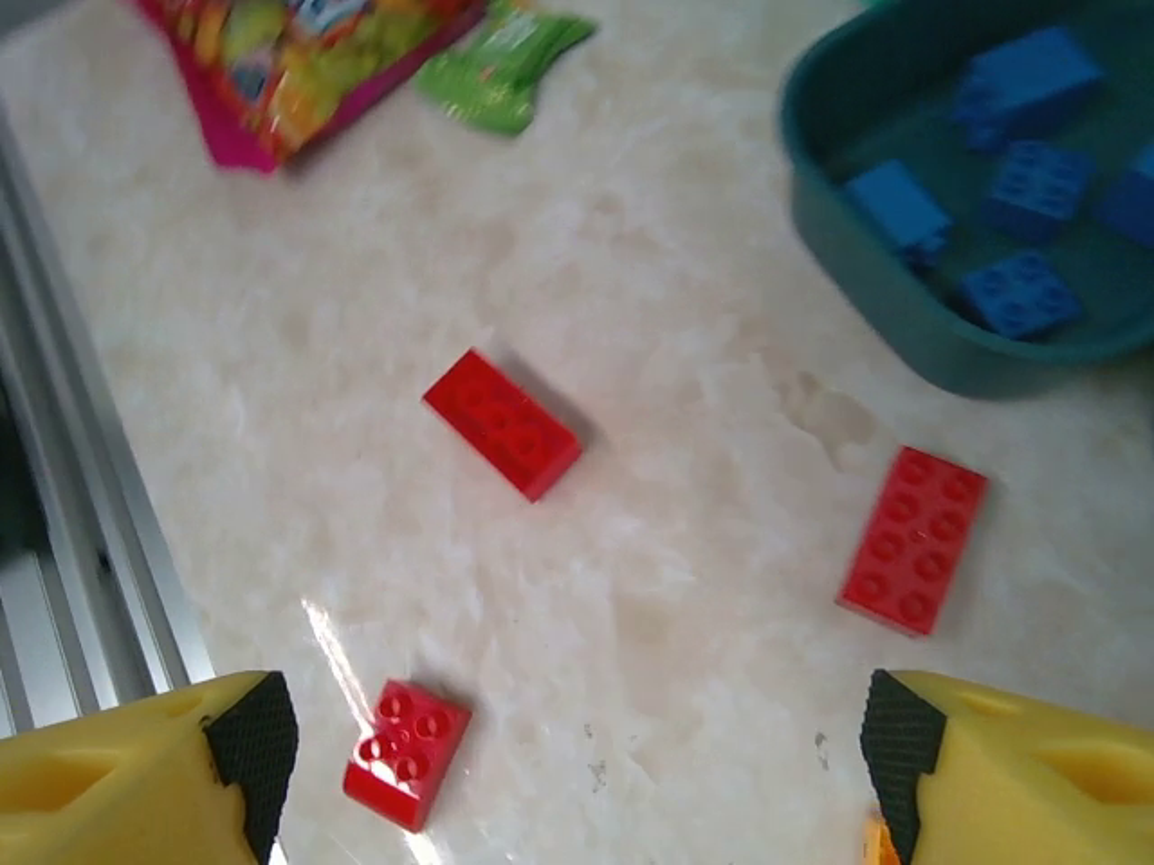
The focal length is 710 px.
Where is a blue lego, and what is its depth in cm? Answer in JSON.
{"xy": [1019, 91], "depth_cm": 29.1}
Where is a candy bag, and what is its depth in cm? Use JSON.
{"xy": [482, 81], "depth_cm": 37.2}
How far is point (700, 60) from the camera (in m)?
0.368
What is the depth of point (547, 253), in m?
0.344
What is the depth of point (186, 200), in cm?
39.5
